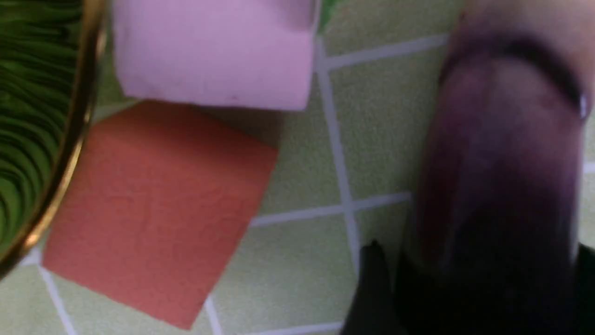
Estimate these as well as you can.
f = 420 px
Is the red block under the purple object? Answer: No, it's off to the left.
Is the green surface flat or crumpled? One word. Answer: Flat
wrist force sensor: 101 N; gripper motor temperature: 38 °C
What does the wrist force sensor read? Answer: 101 N
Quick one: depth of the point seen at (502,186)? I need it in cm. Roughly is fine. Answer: roughly 9 cm
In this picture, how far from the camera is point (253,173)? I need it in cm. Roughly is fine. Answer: roughly 9 cm
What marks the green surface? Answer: Pale lines cross it to form a grid.
